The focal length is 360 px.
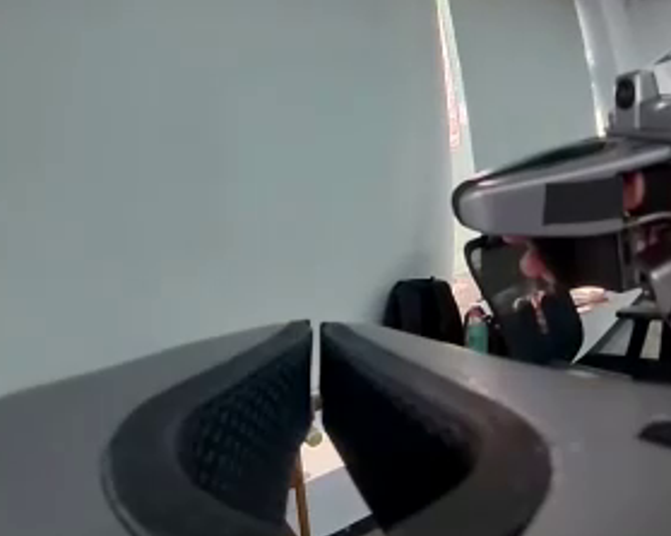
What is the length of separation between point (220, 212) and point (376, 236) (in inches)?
23.49

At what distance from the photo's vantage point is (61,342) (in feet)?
2.890

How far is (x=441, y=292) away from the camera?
141.3 cm

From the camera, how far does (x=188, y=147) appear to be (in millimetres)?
950

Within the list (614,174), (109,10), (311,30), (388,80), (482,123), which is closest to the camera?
(614,174)

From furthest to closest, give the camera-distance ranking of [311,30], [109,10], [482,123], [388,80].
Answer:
[482,123], [388,80], [311,30], [109,10]

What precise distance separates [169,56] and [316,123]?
525 millimetres

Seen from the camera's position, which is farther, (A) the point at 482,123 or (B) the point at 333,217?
(A) the point at 482,123

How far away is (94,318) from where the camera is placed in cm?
91.8

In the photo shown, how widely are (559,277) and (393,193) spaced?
1.220 metres

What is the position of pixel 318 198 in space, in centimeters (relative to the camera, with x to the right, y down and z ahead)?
(-5.6, -23.1, 121.1)

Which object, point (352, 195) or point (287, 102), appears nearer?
point (287, 102)

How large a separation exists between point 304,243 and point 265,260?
0.143m

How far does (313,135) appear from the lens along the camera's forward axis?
115.2 centimetres

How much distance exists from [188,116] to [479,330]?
137.5 cm

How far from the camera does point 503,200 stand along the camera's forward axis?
16.8cm

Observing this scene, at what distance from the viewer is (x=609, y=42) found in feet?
7.039

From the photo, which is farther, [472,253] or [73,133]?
[472,253]

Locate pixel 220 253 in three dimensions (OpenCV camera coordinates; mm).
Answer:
(-342, -33, 1070)

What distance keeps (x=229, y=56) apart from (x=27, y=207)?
0.724 metres

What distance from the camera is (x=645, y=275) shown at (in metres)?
0.180

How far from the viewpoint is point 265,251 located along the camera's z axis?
114.6 cm

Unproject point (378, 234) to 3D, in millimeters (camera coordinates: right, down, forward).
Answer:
(163, -123, 1376)
